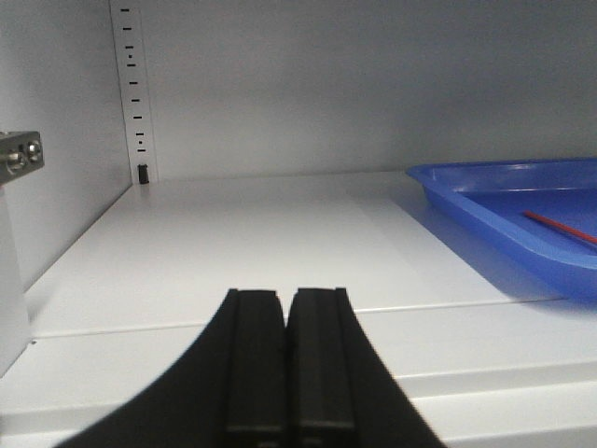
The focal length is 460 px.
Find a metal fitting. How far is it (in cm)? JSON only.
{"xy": [20, 157], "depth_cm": 18.6}
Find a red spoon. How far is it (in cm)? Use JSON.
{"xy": [560, 227], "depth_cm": 35.0}
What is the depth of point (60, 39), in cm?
36.8
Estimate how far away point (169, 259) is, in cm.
32.4
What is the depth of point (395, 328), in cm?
23.2
